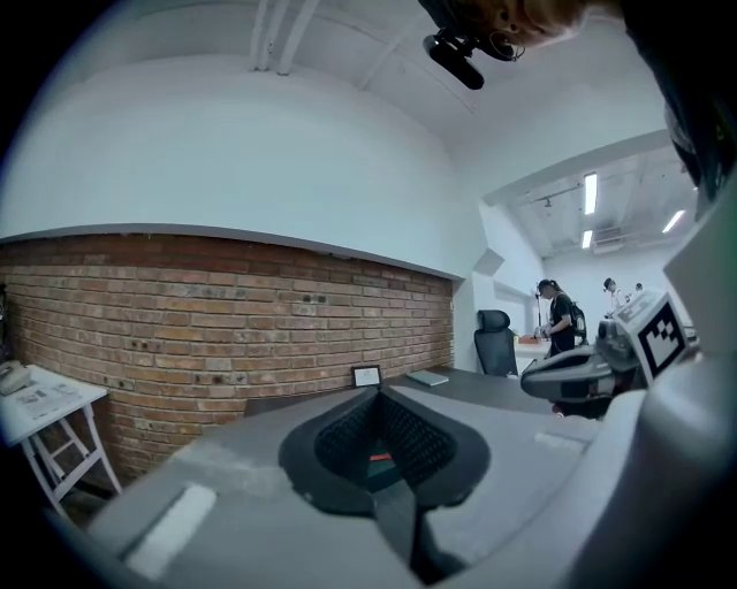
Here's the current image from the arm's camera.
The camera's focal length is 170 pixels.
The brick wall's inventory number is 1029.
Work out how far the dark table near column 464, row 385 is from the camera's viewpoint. 74.2 centimetres
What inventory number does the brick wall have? The brick wall's inventory number is 1029.
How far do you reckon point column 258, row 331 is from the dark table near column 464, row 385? 97.4 centimetres
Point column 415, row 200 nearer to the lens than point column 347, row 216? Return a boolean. False
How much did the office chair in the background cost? Can't tell from the photo.
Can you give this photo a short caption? Gripper view of a brick-walled workspace
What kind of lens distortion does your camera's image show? Wide-angle fisheye distortion, with dark corners.
